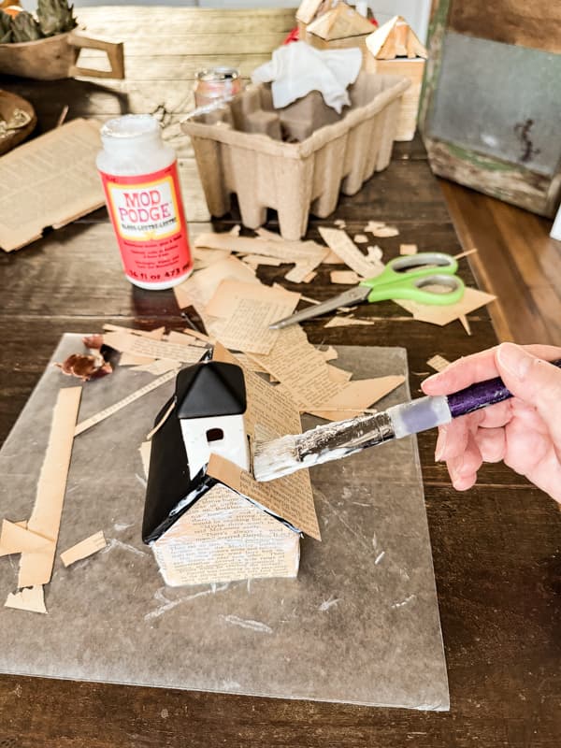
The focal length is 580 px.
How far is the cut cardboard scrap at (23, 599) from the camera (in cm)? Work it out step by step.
Edge pixels: (4, 603), (45, 603)
Actual span: about 3.0 cm
Span in the image = 45 - 4 = 41 px
Depth = focal length * actual span / span in the image = 580 * 3.0 / 41 = 42.4 cm
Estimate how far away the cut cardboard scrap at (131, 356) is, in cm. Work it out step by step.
Edge pixels: (103, 328), (165, 331)
Actual span: about 7.2 cm
Span in the image = sqrt((165 - 103)^2 + (331 - 328)^2) = 62 px
Depth = focal length * actual span / span in the image = 580 * 7.2 / 62 = 67.4 cm
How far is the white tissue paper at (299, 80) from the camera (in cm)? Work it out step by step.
Edge pixels: (253, 71), (354, 83)
Actual span: about 15.1 cm
Span in the image = sqrt((354 - 253)^2 + (83 - 71)^2) = 102 px
Depth = focal length * actual span / span in the image = 580 * 15.1 / 102 = 85.9 cm
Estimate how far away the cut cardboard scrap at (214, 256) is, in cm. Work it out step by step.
Edge pixels: (193, 257), (231, 255)
Actual span: about 5.3 cm
Span in the image = sqrt((231 - 193)^2 + (257 - 255)^2) = 38 px
Depth = focal length * actual span / span in the image = 580 * 5.3 / 38 = 80.9 cm
